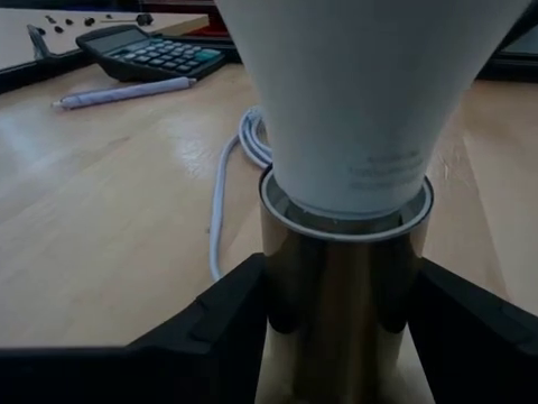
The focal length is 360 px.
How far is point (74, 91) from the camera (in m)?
0.40
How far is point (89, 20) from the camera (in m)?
0.82
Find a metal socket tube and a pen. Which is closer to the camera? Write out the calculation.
Metal socket tube: pixel (342, 263), depth ≈ 7.3 cm
Pen: pixel (99, 97), depth ≈ 36.1 cm
Depths: 7.3 < 36.1
Closer to the camera: metal socket tube
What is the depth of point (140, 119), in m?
0.33
